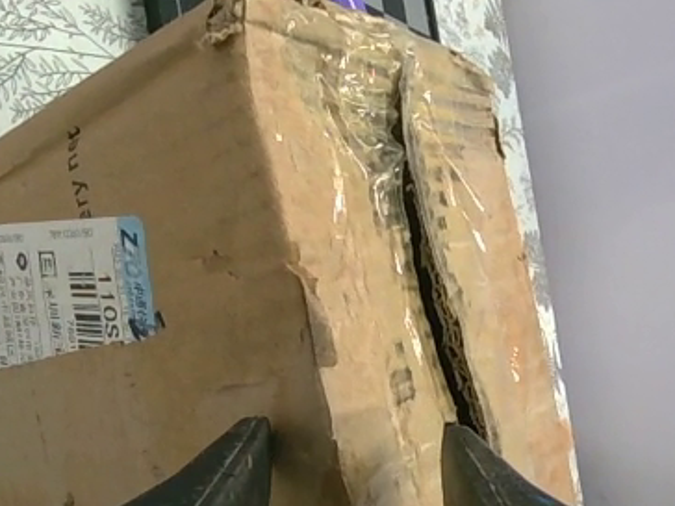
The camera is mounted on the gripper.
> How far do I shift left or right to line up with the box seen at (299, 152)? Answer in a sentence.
Lining my fingers up with the box seen at (299, 152) takes a sideways move of 1.1 cm to the left.
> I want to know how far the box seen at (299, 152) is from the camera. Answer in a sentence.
Measured from the camera, the box seen at (299, 152) is 13.9 cm away.
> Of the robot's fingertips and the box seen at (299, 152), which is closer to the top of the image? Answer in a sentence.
The box seen at (299, 152) is closer to the top edge than the robot's fingertips.
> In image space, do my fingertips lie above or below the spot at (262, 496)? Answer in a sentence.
The fingertips appear above the spot at (262, 496) in the image.
